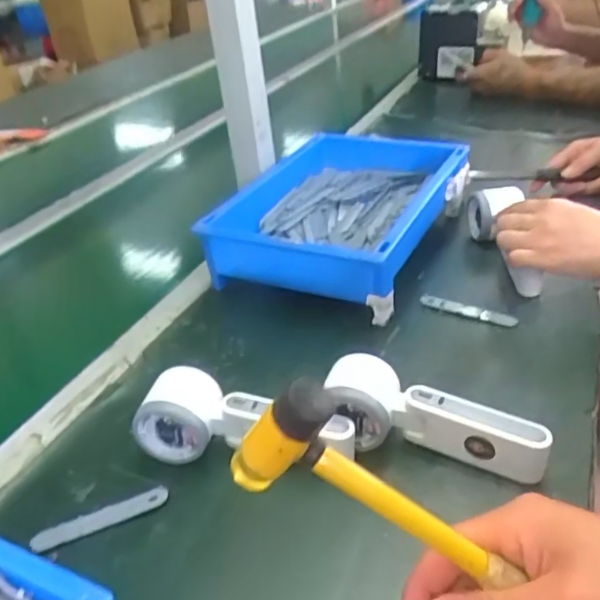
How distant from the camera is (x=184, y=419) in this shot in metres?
0.450

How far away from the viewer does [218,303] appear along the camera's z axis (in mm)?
650

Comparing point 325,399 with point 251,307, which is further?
point 251,307

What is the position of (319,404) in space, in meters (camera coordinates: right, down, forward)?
(0.008, 0.045, 0.260)

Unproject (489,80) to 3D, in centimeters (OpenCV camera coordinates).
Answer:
(40.4, -46.8, 128.7)

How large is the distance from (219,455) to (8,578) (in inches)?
7.25

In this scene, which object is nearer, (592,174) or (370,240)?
(370,240)

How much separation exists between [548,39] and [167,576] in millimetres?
1507

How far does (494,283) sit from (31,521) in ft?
1.601

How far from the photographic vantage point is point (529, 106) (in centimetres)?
122.3

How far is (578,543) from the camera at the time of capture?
277 mm

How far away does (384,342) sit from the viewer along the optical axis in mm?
579

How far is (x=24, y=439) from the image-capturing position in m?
0.508

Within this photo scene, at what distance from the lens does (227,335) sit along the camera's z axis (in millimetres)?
611

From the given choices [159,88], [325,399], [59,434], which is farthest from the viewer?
[159,88]

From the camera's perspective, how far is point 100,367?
582 millimetres

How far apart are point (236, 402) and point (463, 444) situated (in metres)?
0.170

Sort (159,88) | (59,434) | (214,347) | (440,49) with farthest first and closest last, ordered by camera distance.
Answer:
(159,88) > (440,49) > (214,347) > (59,434)

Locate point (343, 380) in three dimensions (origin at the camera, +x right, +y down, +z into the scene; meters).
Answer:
(0.034, 0.063, 0.473)

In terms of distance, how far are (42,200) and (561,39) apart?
1295 mm

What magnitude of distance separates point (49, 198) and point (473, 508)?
1.281 m

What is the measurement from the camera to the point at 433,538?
28.4 cm
